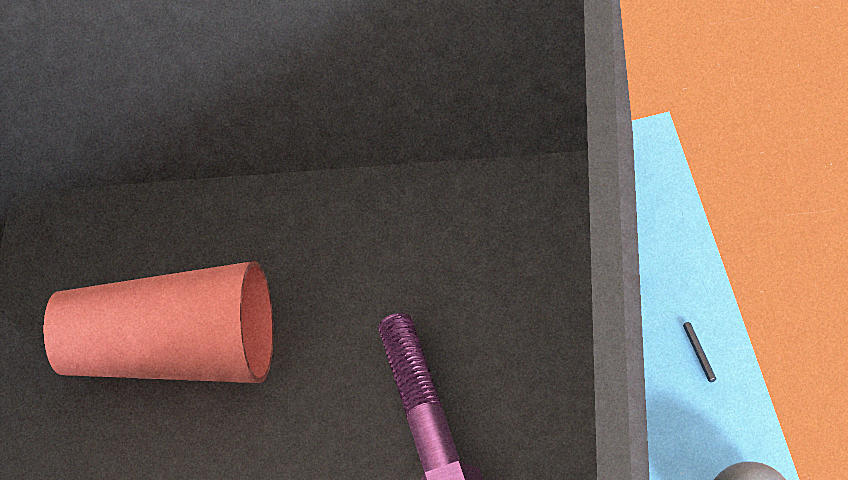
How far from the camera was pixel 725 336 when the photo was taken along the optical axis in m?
0.84

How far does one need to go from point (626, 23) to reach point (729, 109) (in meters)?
0.17

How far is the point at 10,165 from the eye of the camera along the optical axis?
949mm

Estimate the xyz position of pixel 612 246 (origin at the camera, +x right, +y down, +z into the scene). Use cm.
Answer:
(7.5, 0.3, 61.9)

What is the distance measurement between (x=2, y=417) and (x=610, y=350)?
429 mm

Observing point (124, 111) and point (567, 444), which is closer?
point (567, 444)

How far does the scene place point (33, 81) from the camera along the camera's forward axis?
879mm

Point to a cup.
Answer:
(166,327)

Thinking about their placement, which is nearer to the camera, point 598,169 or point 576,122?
point 598,169

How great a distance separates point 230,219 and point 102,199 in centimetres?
8.7

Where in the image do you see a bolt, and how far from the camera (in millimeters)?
(422, 402), 814 millimeters

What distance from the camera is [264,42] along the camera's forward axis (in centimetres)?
84.4

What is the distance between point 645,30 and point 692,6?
0.208ft

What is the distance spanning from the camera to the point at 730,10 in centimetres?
178.9

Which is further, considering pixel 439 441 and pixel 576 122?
pixel 576 122

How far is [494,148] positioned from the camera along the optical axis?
91.7cm

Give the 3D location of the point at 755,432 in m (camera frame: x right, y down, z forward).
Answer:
(0.172, 0.100, 0.803)

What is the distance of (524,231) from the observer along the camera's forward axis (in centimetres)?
89.2

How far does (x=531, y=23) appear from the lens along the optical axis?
2.700 ft
